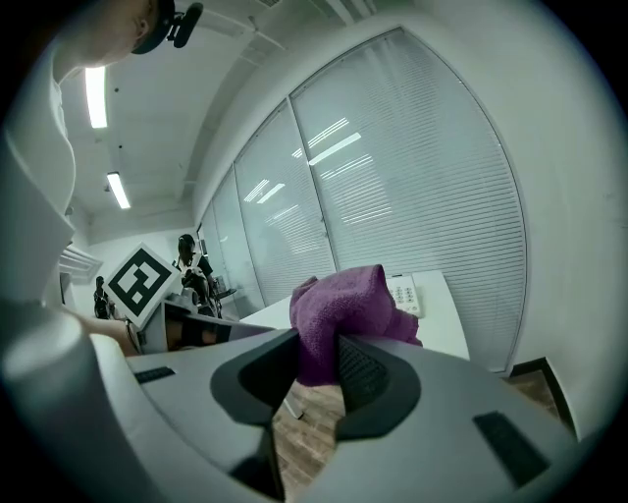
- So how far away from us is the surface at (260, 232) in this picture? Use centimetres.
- 148.0 cm or so.
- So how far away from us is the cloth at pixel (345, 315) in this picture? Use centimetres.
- 9.4 cm or so.
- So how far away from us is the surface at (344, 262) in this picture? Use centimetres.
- 97.3 cm or so.
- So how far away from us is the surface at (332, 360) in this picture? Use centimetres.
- 9.2 cm or so.
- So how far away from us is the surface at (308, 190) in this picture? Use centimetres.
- 101.6 cm or so.
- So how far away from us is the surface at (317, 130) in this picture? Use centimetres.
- 88.3 cm or so.
